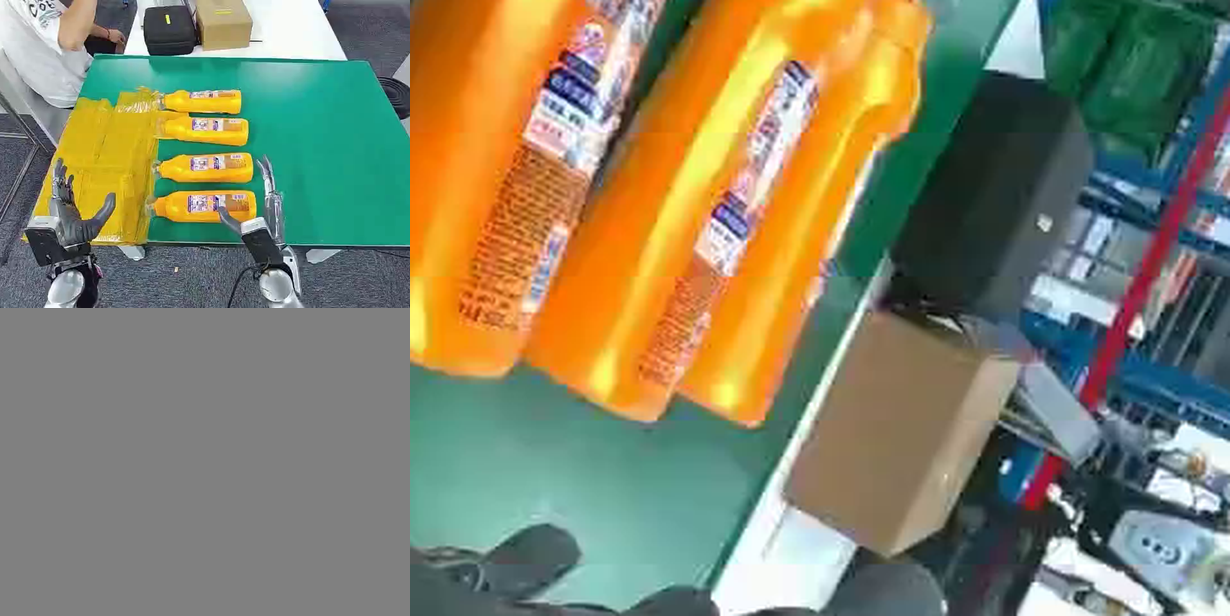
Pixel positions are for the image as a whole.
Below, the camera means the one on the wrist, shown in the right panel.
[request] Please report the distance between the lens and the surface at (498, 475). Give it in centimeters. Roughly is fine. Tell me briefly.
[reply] The depth of the surface at (498, 475) is 49 centimeters.
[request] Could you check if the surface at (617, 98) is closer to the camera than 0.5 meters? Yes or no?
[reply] Yes.
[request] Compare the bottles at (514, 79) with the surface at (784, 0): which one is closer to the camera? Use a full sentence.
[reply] Of the bottles at (514, 79) and the surface at (784, 0), the one in front from the camera's view is the bottles at (514, 79).
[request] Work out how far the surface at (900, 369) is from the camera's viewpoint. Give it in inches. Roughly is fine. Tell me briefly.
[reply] The surface at (900, 369) is at a depth of 37 inches.
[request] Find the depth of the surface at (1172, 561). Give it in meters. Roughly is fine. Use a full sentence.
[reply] The distance between the lens and the surface at (1172, 561) is 3.14 meters.
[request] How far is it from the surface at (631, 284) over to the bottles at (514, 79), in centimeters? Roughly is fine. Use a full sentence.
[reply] The 3D distance between the surface at (631, 284) and the bottles at (514, 79) comes to 13 centimeters.
